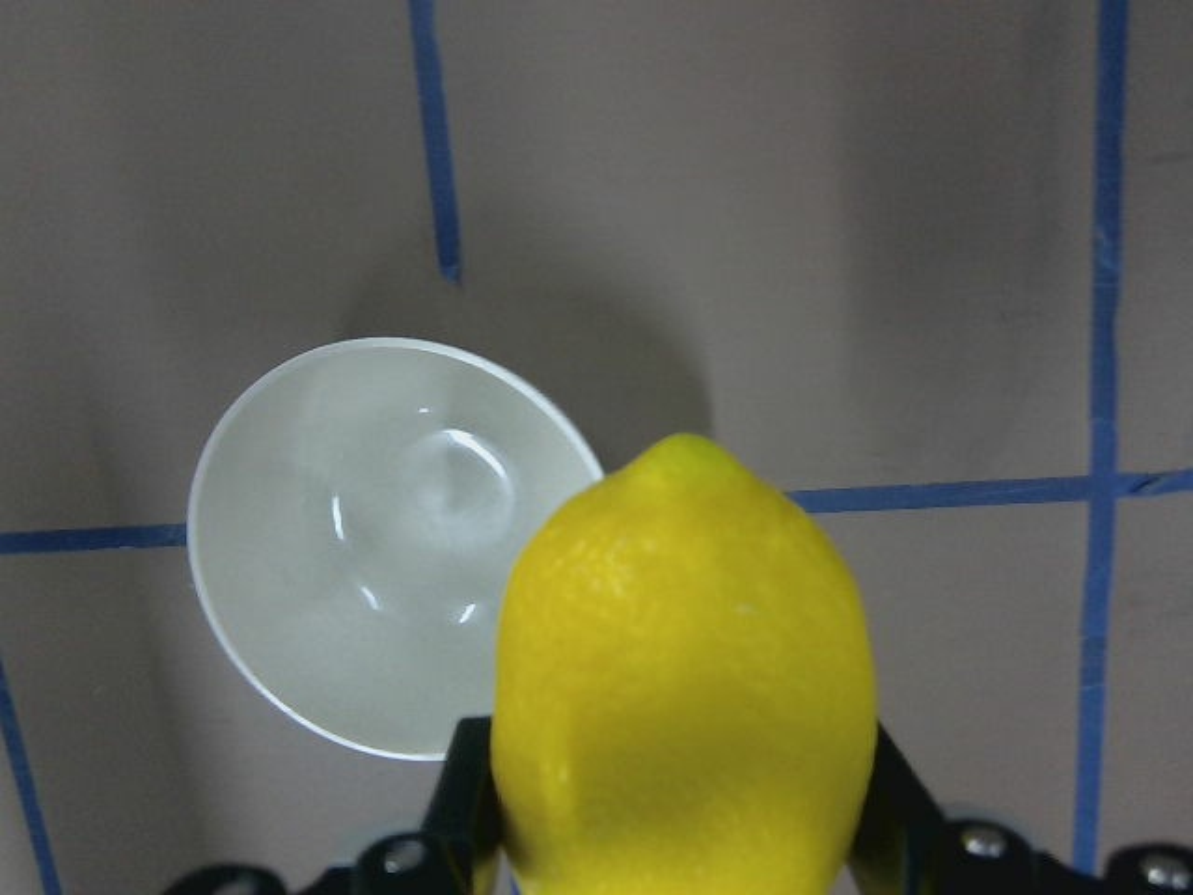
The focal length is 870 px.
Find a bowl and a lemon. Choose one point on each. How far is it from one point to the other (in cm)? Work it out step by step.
Bowl: at (375, 485), depth ≈ 36.0 cm
Lemon: at (685, 722), depth ≈ 12.6 cm
Gap across the image ≈ 10.8 cm
Depth gap = 36.0 - 12.6 = 23.4 cm
Distance = √(gap across the image² + depth gap²) = √(10.8² + 23.4²) = 25.8 cm
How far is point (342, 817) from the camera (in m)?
0.405
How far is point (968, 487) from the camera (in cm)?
33.9
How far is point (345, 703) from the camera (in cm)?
32.4
